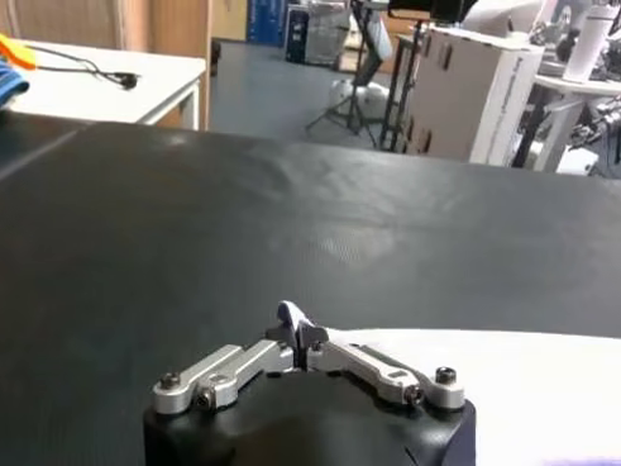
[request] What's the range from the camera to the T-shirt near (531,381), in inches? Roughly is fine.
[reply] 9 inches
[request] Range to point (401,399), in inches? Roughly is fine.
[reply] 6 inches
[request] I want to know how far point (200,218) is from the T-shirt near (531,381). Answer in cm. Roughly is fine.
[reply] 26 centimeters
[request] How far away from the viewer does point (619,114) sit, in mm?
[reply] 1951 millimeters
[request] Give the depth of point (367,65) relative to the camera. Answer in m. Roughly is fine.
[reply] 3.59 meters
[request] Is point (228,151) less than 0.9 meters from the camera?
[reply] yes
